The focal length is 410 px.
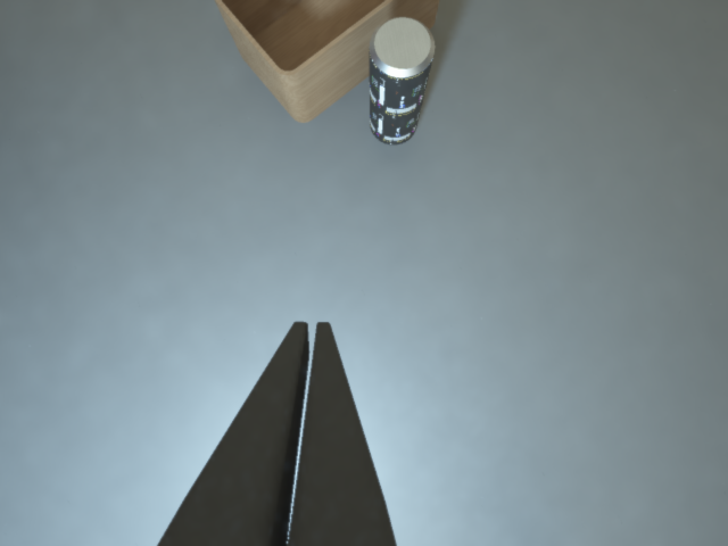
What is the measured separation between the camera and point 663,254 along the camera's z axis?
1.438 feet

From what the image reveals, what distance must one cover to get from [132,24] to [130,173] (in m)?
0.18

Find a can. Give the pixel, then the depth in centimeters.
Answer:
[398, 77], 33.0 centimeters

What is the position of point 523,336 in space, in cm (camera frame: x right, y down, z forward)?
(16.7, 6.6, 43.0)

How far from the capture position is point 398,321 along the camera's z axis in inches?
17.09

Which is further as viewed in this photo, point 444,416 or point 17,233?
point 17,233

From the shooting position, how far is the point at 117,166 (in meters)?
0.46

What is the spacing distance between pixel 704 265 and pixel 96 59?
28.16 inches

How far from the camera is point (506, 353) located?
0.43 meters

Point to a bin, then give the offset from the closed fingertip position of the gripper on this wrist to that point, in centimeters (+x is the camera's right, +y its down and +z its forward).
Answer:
(304, 36), offset (-5.5, -28.9, 36.3)

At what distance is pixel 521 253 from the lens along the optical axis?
0.44m

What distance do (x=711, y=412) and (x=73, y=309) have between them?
0.67m

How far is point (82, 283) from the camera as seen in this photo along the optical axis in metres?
0.44

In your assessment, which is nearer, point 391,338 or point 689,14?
point 391,338

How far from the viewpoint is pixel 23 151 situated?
0.46m

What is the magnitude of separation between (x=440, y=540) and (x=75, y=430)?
38.8 centimetres

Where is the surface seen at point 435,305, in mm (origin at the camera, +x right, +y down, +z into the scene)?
(75, 34, 435)

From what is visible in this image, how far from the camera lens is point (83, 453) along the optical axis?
1.385ft
